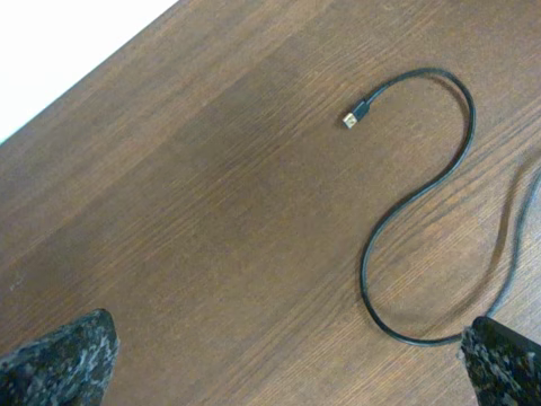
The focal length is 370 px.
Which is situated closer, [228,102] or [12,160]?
[228,102]

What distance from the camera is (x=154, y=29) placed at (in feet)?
1.577

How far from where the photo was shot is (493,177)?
348mm

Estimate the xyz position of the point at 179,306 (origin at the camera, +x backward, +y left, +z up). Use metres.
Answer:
(-0.393, 0.095, -0.109)

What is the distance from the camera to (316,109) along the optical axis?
0.407m

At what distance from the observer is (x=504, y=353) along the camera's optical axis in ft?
0.254

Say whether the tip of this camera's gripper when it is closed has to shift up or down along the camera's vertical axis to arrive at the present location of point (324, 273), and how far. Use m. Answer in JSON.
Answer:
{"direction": "down", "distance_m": 0.037}

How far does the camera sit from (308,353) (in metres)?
0.353

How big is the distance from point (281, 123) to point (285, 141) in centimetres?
2.3

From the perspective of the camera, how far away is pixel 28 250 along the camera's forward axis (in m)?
0.449

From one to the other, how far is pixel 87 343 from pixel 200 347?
0.318 meters

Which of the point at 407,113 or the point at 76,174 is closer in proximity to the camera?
the point at 407,113

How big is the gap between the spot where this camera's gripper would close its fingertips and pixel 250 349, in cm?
29.4

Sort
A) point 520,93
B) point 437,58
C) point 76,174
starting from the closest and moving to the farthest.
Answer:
point 520,93, point 437,58, point 76,174

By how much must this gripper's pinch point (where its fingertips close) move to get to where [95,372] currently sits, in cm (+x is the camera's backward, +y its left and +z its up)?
(0.8, 4.7, -0.5)

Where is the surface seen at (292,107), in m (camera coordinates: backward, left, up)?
(-0.414, -0.026, 0.108)

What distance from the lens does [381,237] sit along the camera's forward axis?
0.361 meters

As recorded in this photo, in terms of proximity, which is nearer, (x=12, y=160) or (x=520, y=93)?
(x=520, y=93)

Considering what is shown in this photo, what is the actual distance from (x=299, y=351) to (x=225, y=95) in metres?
0.295

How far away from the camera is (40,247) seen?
44.7cm

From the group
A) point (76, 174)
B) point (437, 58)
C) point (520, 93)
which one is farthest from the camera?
point (76, 174)

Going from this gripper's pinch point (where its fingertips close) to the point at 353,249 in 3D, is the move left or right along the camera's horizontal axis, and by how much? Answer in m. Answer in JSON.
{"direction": "right", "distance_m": 0.078}

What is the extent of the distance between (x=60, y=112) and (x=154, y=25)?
0.538 feet

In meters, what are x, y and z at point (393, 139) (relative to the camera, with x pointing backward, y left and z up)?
(-0.380, -0.131, 0.068)

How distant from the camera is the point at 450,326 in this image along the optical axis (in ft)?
1.078

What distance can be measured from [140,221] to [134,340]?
12.7 centimetres

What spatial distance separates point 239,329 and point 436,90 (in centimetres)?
32.6
